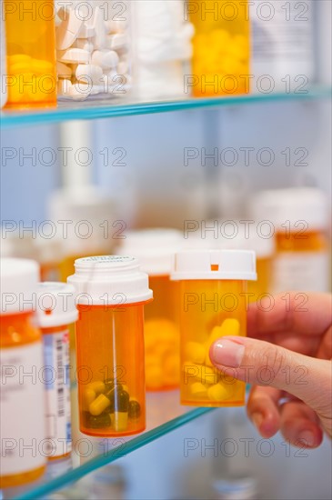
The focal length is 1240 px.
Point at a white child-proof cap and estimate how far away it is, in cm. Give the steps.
Pixel: (109, 281)
Endpoints: (68, 277), (147, 284)
Apparent size = √((147 − 68)² + (284 − 277)²) = 79 px
Actual size ≈ 3.5 cm
Depth = focal length × actual size ÷ apparent size = 1240 × 3.5 ÷ 79 = 54.9 cm
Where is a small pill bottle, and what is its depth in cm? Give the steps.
Pixel: (110, 345)
Endpoints: (108, 255), (112, 435)
Apparent size = √((112 − 108)² + (435 − 255)²) = 180 px
Actual size ≈ 7.9 cm
Depth = focal length × actual size ÷ apparent size = 1240 × 7.9 ÷ 180 = 54.4 cm
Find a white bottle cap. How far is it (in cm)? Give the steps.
Pixel: (232, 237)
Endpoints: (188, 234), (274, 241)
Apparent size = √((274 − 188)² + (241 − 234)²) = 86 px
Actual size ≈ 5.0 cm
Depth = focal length × actual size ÷ apparent size = 1240 × 5.0 ÷ 86 = 72.1 cm
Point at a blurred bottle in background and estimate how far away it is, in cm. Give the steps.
Pixel: (296, 236)
Endpoints: (286, 189), (308, 291)
Apparent size = √((308 − 286)² + (291 − 189)²) = 104 px
Actual size ≈ 6.3 cm
Depth = focal length × actual size ÷ apparent size = 1240 × 6.3 ÷ 104 = 75.1 cm
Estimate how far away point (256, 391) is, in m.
0.688
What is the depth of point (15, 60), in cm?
53.6
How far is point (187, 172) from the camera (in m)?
0.839
